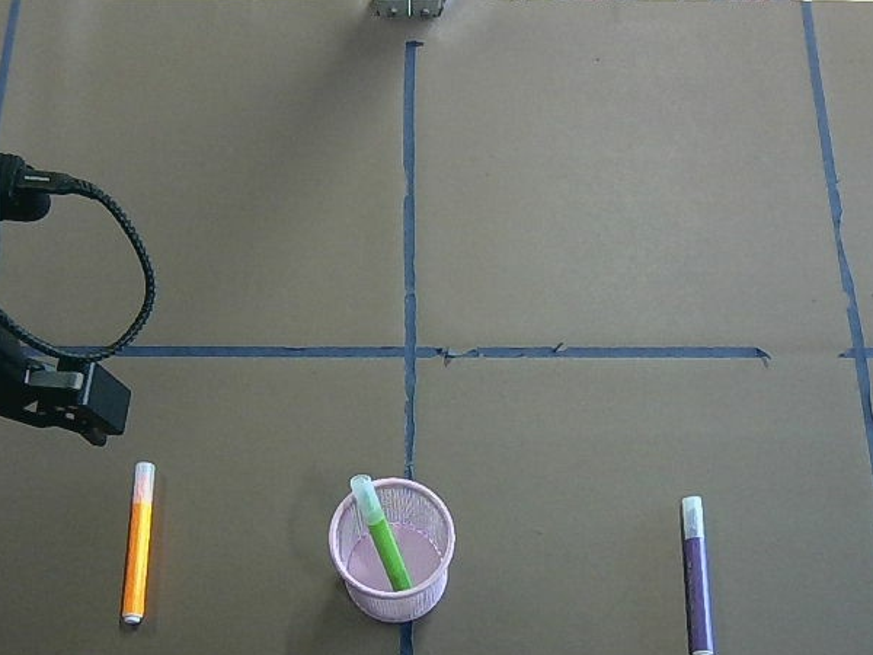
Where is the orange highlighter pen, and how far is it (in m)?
(134, 600), 0.809 m
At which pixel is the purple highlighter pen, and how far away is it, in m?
(693, 515), 0.840 m
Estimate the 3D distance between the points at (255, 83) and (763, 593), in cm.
67.4
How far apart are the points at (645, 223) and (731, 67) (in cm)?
21.1
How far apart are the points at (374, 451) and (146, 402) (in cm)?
20.3
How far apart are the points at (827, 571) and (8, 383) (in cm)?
63.3
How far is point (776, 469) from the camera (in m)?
0.862
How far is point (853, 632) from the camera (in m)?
0.815
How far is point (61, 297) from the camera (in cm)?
91.4
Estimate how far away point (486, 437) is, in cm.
86.9
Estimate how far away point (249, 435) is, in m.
0.868
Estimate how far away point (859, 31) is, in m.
1.029
